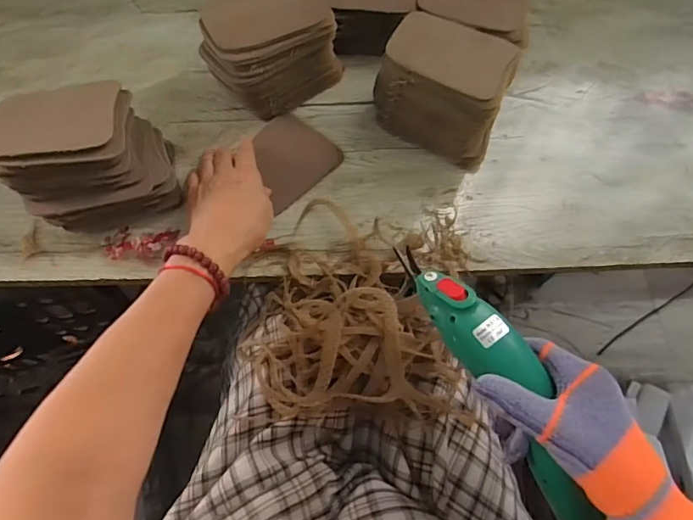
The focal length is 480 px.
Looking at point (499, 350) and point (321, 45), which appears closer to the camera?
point (499, 350)

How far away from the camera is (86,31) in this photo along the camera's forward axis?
59.0 centimetres

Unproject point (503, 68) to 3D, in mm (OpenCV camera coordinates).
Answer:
(153, -187, 460)

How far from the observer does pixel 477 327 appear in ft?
1.143

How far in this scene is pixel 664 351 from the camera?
1.008 meters

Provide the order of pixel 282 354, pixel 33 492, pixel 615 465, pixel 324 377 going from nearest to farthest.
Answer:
pixel 33 492
pixel 615 465
pixel 324 377
pixel 282 354

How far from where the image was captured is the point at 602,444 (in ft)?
1.005

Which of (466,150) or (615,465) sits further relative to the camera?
(466,150)

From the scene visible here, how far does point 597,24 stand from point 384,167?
0.379 meters

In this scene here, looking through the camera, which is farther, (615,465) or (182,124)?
(182,124)

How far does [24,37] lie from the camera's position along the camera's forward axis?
578 millimetres

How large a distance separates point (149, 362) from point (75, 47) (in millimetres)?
462

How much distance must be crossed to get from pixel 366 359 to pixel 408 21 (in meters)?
0.337

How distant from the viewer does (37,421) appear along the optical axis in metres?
0.287

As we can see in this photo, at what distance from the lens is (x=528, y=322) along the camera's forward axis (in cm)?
104.0

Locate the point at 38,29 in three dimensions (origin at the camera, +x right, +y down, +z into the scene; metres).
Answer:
(-0.386, -0.290, 0.587)

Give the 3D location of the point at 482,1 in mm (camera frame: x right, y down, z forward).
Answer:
(163, -311, 564)

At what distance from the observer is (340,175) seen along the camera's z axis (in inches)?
20.61

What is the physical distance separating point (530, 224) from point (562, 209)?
4.3 centimetres

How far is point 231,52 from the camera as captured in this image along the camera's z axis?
0.474 meters

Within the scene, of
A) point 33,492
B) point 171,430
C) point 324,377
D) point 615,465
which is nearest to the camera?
point 33,492

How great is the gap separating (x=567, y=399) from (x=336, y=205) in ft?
0.906

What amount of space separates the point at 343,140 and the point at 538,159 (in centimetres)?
22.5
